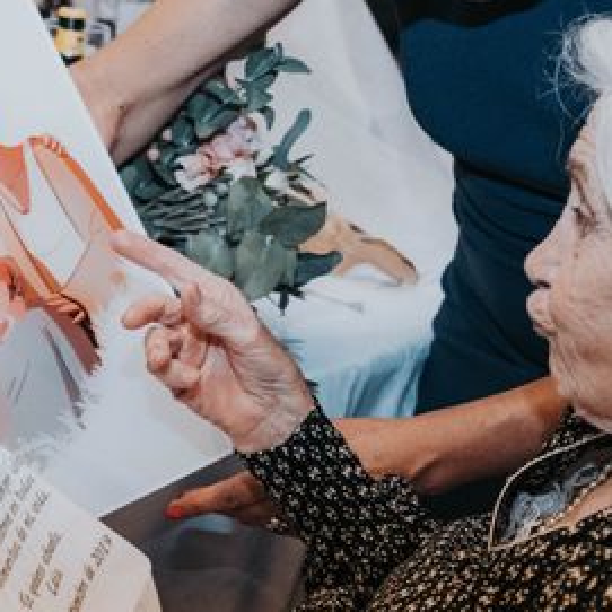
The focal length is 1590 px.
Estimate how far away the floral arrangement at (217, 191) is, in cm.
162.1
